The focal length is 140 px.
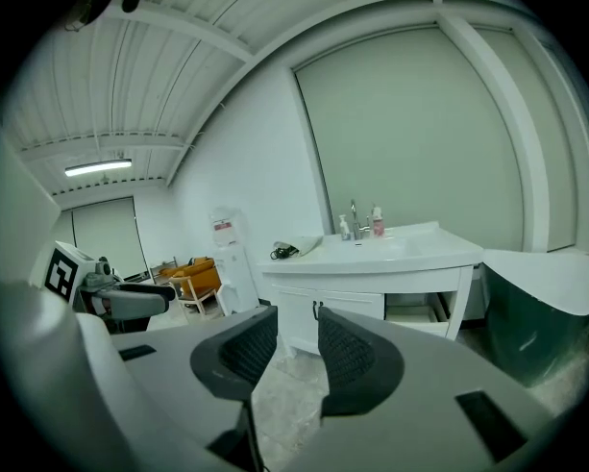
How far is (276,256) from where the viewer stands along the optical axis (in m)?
0.889

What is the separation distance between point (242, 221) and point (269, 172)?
0.662 meters

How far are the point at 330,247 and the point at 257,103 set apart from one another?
5.390ft

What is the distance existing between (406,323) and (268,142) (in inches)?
64.72

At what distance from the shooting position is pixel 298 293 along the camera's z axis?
0.730 meters

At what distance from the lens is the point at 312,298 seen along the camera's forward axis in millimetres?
685

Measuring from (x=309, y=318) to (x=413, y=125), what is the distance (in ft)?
4.822

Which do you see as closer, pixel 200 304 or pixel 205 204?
pixel 200 304

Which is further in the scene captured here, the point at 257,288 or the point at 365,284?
the point at 257,288

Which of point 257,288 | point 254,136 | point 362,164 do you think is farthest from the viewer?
point 257,288

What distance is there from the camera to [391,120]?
0.787 metres

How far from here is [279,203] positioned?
128.5 centimetres

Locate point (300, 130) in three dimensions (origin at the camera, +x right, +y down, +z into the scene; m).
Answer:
(0.045, -0.865, 1.032)

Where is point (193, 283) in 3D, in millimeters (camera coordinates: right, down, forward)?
(-1425, 665, 1766)

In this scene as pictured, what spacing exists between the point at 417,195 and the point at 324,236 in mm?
747

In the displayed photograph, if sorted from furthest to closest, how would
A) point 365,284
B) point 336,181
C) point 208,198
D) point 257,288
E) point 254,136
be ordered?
1. point 208,198
2. point 257,288
3. point 254,136
4. point 336,181
5. point 365,284

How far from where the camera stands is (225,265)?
1.528m

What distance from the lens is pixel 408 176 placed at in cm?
82.0

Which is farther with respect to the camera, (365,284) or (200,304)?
(200,304)

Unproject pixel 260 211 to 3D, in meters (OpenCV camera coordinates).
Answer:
(-0.339, -0.252, 1.430)

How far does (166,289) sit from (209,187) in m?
2.195

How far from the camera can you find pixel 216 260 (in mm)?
1626

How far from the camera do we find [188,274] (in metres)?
1.797
